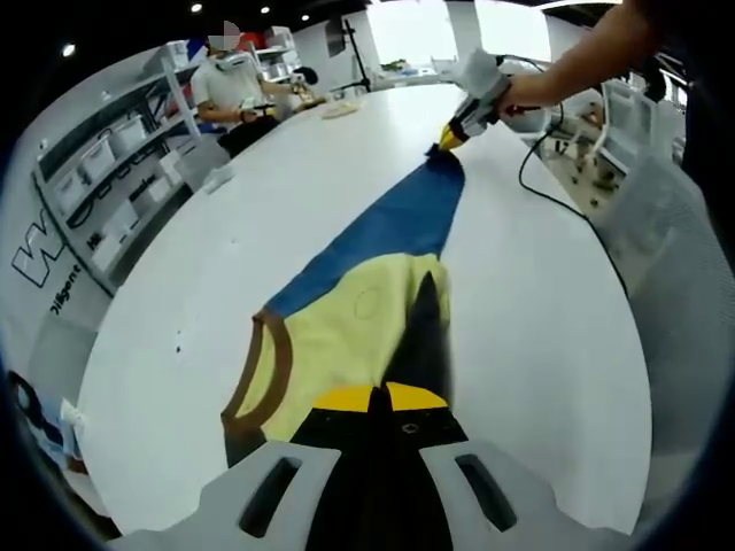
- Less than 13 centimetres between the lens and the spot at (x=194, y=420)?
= no
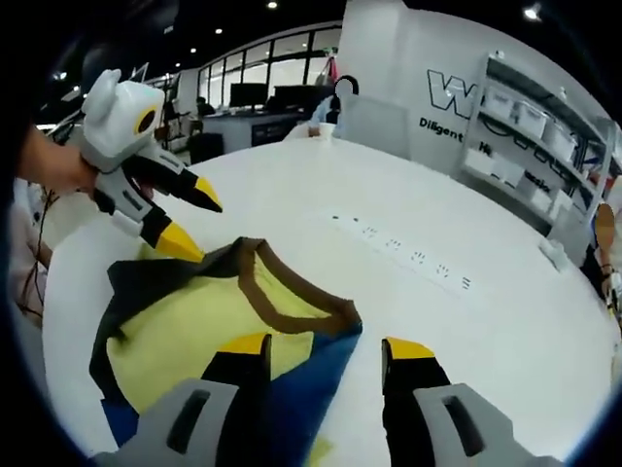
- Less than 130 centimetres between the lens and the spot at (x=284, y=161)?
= yes
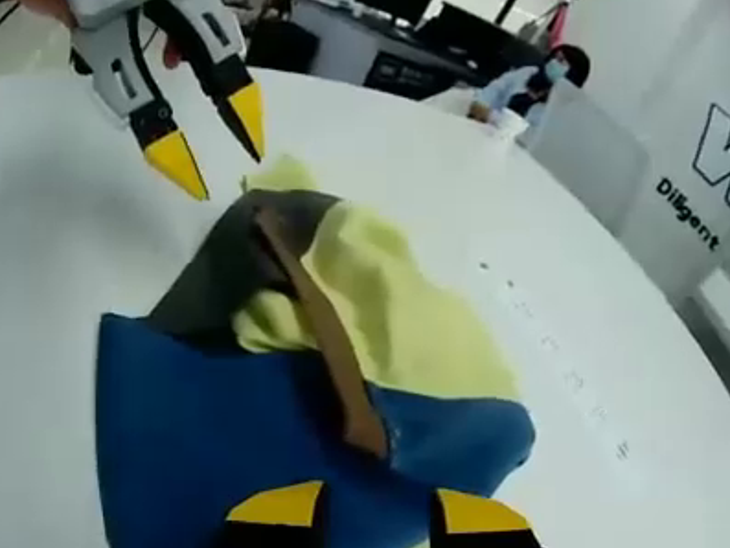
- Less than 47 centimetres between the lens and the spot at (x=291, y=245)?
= yes
